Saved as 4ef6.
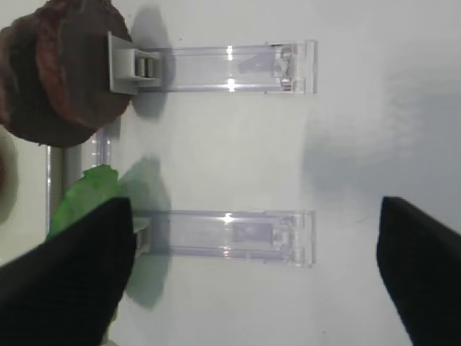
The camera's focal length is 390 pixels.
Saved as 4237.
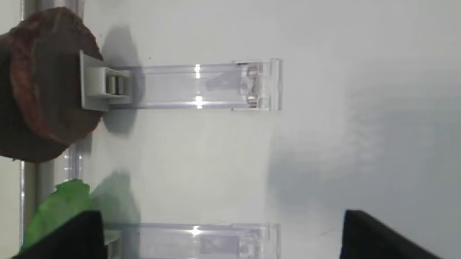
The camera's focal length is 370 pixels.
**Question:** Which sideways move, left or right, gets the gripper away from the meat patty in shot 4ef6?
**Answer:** right

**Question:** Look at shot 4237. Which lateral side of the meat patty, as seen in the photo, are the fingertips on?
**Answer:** right

